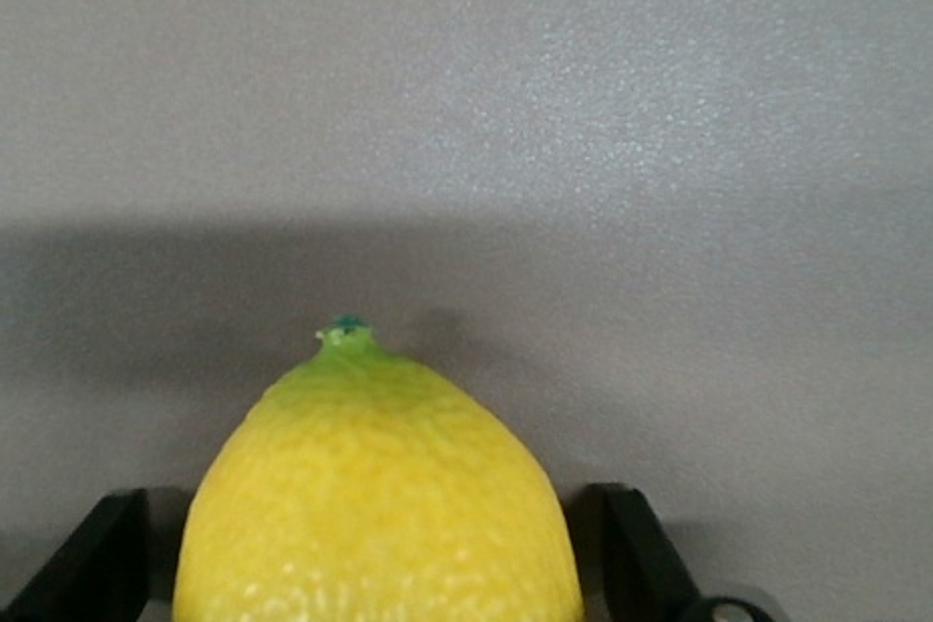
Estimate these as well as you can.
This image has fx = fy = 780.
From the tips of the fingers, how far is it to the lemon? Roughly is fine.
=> ~7 cm
